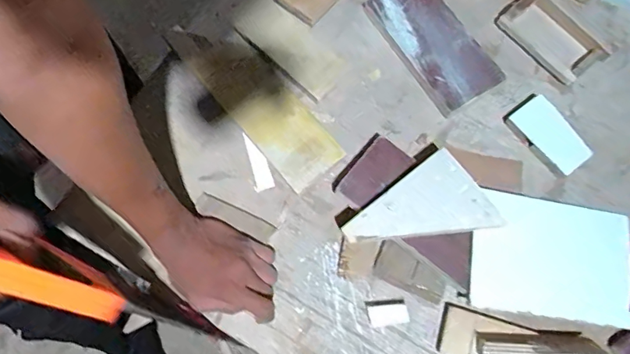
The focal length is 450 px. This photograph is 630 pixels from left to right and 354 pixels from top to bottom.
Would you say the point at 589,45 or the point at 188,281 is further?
the point at 589,45

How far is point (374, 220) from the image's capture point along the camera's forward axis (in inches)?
19.46

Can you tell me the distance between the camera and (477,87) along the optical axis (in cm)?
57.9

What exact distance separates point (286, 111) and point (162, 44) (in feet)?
0.660

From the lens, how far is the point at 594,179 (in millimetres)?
562

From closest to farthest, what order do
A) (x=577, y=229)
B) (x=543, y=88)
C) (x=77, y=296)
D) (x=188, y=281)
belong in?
(x=77, y=296), (x=188, y=281), (x=577, y=229), (x=543, y=88)

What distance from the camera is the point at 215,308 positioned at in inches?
19.29

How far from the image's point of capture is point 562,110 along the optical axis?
1.906 feet

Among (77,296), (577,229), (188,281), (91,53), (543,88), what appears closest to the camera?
(91,53)

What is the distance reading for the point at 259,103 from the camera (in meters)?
0.587

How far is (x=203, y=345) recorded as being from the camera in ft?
3.855

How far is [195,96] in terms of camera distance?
1.964ft

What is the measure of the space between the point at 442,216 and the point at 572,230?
17.3cm

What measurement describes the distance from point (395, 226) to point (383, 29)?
28.3 cm

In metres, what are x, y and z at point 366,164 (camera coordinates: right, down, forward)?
(0.062, -0.015, 0.542)

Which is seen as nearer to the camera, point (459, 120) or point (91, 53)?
point (91, 53)

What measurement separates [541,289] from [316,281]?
270 mm

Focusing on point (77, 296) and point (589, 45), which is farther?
point (589, 45)

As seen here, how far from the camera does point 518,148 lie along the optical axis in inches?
22.52

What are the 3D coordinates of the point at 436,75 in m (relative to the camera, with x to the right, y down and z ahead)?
(0.156, -0.130, 0.584)

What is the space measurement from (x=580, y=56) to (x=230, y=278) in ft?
1.712

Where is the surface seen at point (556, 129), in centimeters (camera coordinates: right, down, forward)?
(29.8, -5.9, 56.0)

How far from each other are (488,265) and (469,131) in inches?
6.75
